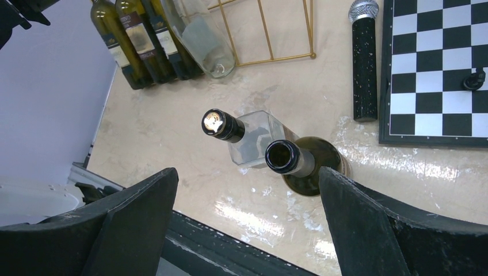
how wide would u say the black cap is
(in m)
Answer: 0.027
the black cap vs the open-mouthed olive wine bottle, which is further away
Answer: black cap
Could you tell me how far apart the open-mouthed olive wine bottle at (287, 158) and the black cap at (229, 130) really are (m)?
Answer: 0.082
